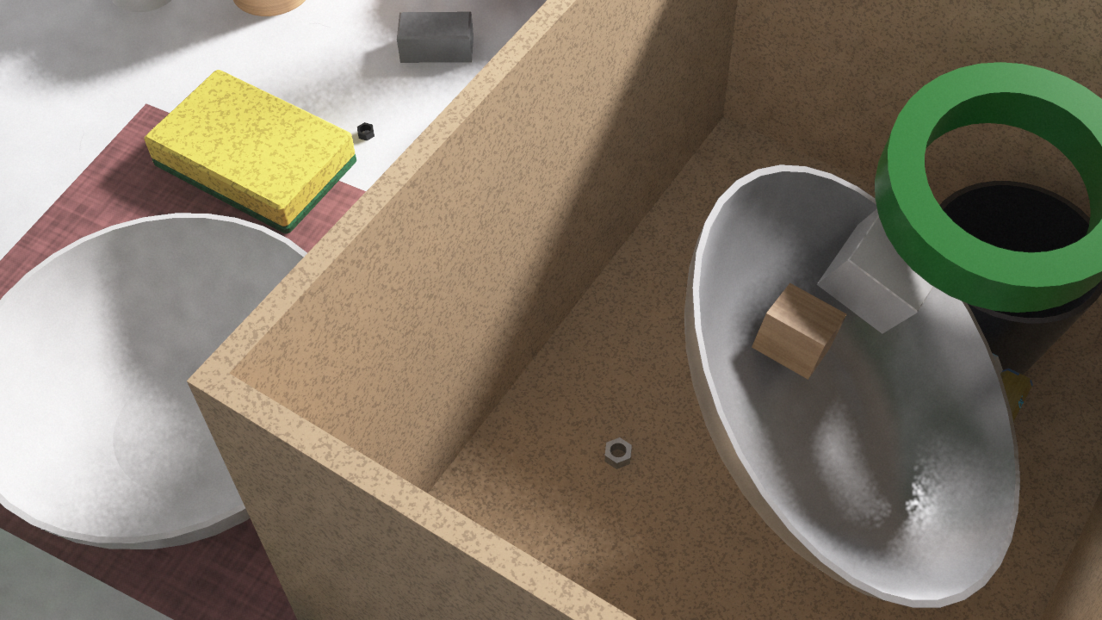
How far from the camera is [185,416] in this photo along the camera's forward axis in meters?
0.690

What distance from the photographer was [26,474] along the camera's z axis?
0.640 m

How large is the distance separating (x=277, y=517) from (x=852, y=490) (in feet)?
0.786

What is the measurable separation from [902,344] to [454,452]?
22.6 centimetres

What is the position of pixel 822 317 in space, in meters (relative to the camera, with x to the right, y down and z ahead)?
(0.113, 0.003, 0.550)

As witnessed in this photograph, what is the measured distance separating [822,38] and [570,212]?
17.7 cm

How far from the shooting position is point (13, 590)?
0.641 m

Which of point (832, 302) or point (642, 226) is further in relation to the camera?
point (642, 226)

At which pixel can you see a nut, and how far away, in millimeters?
(363, 128), 807 millimeters

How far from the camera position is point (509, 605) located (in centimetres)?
42.2

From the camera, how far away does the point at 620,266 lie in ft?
2.432

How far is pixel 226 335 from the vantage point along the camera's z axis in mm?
711

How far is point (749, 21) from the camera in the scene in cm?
73.5

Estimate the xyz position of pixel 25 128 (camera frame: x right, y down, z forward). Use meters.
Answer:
(-0.323, -0.111, 0.815)

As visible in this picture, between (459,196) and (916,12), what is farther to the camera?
(916,12)

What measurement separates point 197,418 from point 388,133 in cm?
21.9

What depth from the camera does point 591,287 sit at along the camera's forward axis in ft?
2.407

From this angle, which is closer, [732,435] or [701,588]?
[732,435]
